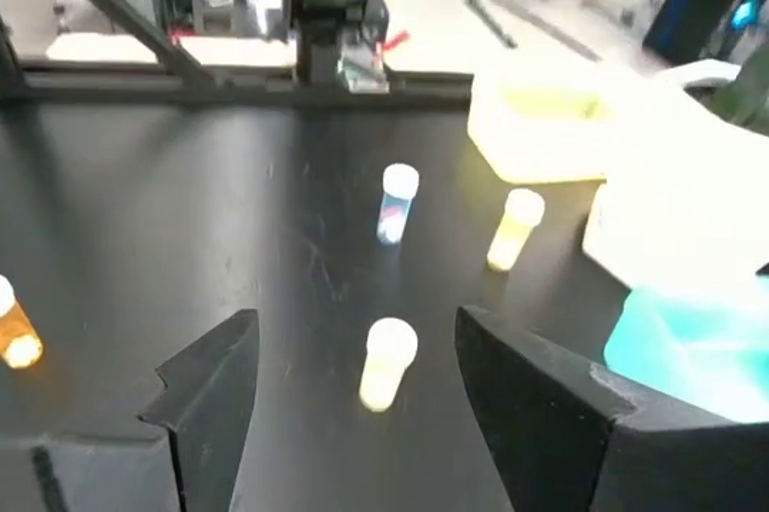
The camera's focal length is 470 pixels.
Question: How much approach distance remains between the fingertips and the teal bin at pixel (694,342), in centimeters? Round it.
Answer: Approx. 19 cm.

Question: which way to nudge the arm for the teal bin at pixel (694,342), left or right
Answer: Right.

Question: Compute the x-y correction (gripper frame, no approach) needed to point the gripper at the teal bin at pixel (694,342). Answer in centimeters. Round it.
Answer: Right: 26 cm; down: 12 cm.

